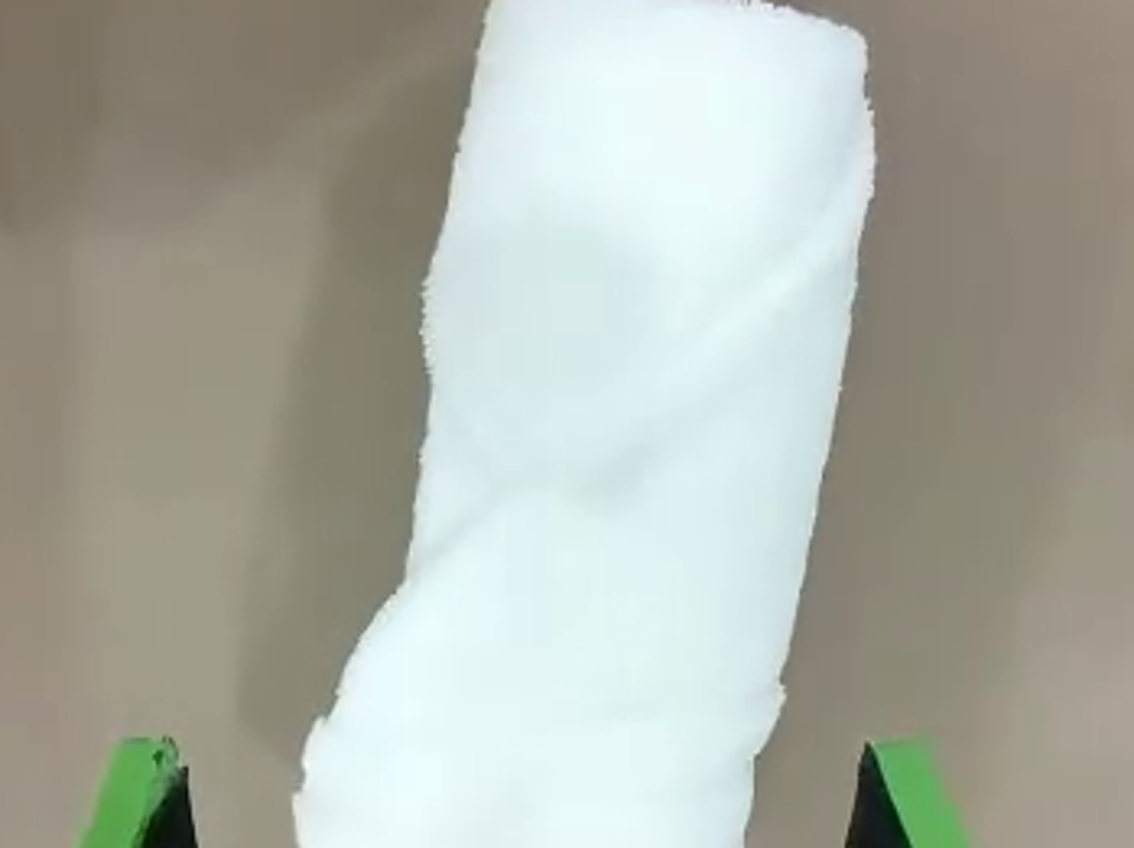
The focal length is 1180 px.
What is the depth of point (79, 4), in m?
0.245
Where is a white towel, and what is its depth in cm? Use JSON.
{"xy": [599, 469], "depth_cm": 19.7}
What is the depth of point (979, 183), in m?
0.249
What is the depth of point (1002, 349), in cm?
25.9
